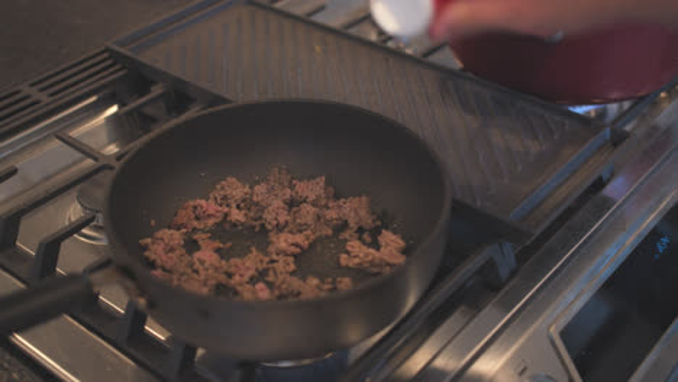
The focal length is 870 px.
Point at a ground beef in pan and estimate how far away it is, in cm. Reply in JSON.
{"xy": [284, 238], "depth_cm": 67.0}
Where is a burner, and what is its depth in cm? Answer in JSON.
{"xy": [90, 206], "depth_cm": 73.1}
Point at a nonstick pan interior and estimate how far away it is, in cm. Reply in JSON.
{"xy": [306, 156], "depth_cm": 73.1}
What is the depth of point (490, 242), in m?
0.67
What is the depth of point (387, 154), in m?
0.69
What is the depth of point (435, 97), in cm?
79.8
